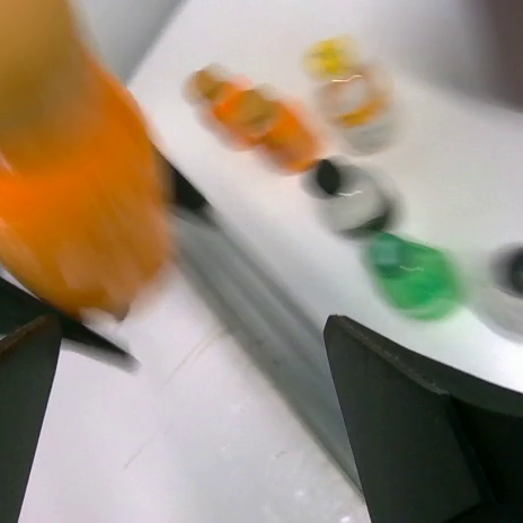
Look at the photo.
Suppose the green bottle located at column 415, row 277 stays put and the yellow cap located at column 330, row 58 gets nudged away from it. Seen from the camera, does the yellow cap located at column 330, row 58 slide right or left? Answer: left
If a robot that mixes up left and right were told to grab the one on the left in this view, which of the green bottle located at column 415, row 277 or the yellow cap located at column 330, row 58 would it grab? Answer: the green bottle
